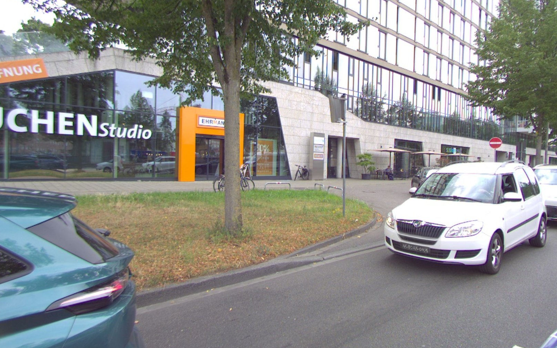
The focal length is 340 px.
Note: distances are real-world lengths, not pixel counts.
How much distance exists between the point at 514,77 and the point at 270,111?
24.7m

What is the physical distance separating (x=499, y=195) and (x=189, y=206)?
730 centimetres

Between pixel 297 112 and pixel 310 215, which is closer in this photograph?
pixel 310 215

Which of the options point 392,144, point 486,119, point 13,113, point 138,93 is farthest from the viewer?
point 486,119

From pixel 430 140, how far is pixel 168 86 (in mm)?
33485

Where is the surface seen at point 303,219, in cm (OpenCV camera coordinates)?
(61, 103, 810)

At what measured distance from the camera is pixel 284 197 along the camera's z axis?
481 inches

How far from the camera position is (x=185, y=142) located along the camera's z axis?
18849 mm

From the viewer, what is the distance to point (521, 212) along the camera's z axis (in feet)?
18.0

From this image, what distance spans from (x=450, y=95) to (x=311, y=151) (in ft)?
81.5

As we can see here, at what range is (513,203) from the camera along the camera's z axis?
5342 mm

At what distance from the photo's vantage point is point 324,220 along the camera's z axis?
8.05 meters

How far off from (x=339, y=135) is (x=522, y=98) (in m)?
12.6

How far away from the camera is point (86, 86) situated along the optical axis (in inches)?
1045

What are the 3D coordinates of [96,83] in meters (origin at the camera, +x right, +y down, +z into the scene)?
(-13.22, -6.29, 24.99)

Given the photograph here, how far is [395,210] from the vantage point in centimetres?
552

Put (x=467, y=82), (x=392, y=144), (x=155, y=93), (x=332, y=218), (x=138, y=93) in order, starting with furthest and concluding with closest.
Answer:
(x=138, y=93) → (x=392, y=144) → (x=467, y=82) → (x=155, y=93) → (x=332, y=218)

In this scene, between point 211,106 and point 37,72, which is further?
point 211,106

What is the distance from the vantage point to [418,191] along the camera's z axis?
608 centimetres

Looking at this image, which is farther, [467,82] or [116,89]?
[116,89]

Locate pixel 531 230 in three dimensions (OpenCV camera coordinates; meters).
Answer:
(4.35, 0.93, 5.79)

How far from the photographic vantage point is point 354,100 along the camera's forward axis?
28.7 metres

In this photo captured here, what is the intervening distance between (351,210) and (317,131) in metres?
15.6
